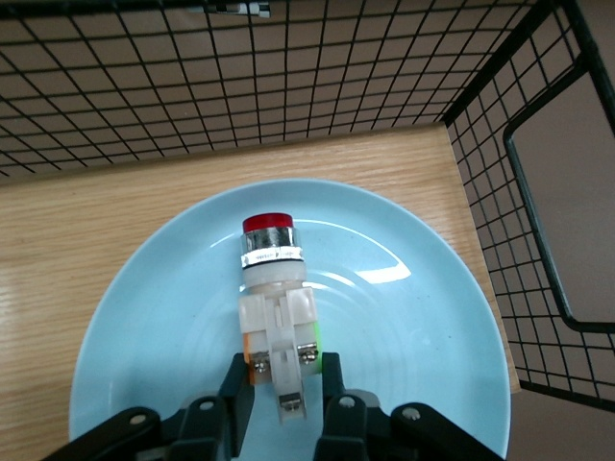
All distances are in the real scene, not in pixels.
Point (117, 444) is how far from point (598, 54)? about 19.2 cm
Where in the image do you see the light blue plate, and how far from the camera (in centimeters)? (403, 327), 17.6 cm
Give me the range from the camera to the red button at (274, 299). about 15.2 cm
